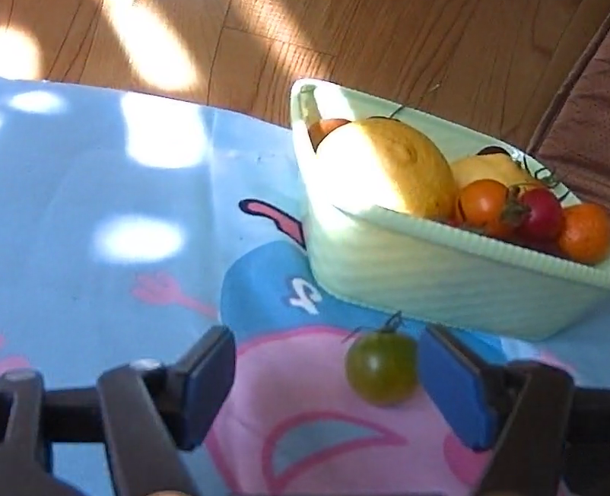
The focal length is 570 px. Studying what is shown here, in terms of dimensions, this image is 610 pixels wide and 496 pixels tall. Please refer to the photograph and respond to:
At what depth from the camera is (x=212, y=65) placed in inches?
15.54

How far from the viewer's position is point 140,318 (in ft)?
0.636

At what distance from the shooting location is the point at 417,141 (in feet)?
0.813

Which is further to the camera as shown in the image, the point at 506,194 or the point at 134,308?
the point at 506,194

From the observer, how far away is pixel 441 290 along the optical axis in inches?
9.14

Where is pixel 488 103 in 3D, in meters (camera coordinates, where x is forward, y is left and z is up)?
(0.453, -0.156, 0.122)

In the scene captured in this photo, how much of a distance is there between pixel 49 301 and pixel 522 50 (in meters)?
0.407

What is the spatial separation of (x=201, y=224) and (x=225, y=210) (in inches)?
0.78

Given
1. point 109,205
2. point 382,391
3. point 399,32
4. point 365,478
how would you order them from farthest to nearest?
point 399,32, point 109,205, point 382,391, point 365,478

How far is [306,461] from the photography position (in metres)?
0.167

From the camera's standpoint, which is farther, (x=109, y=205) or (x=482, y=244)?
(x=109, y=205)

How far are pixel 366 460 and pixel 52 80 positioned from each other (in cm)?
30.6

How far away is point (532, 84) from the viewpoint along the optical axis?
0.449m

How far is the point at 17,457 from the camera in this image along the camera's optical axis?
2.62 inches

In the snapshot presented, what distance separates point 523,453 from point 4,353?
15.1cm

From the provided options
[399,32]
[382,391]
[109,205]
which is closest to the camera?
[382,391]

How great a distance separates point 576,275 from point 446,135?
17.2cm

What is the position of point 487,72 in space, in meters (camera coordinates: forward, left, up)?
(0.436, -0.151, 0.144)

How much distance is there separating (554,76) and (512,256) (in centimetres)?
31.4

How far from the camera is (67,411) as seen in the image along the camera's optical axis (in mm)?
90

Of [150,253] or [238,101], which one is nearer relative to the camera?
[150,253]

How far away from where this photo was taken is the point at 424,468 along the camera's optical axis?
0.178 metres

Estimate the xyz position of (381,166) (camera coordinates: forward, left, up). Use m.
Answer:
(0.235, -0.032, 0.034)
